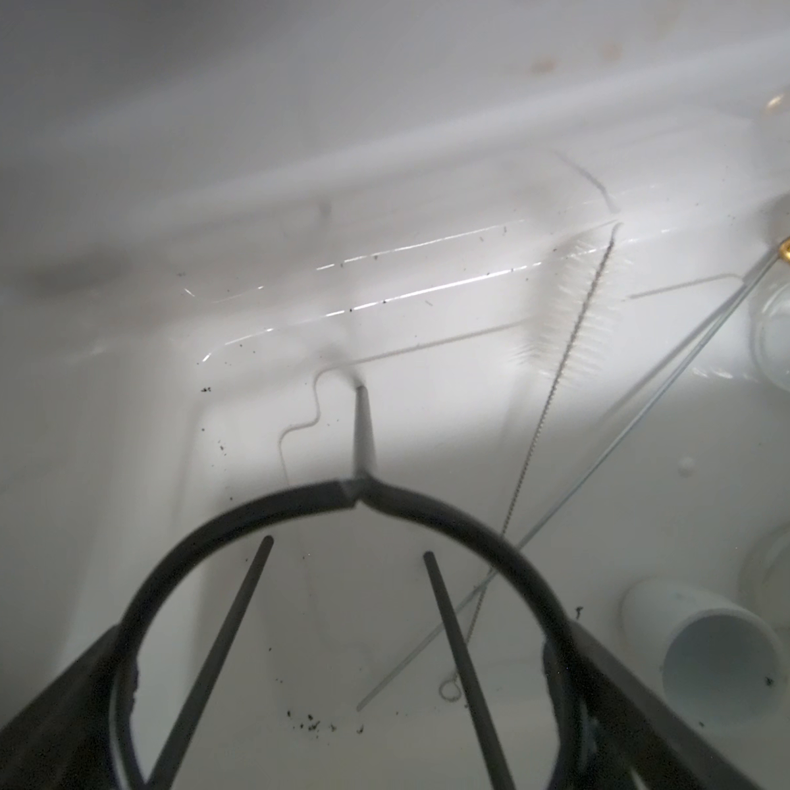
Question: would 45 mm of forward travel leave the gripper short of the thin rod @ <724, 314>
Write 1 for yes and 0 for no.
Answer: 1

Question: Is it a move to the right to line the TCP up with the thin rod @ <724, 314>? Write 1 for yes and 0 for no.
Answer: 1

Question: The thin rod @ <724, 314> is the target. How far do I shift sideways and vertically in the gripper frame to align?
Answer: right by 151 mm / up by 37 mm

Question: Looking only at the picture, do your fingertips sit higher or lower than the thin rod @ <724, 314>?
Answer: lower

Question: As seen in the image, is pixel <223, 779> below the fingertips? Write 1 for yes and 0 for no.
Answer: 1

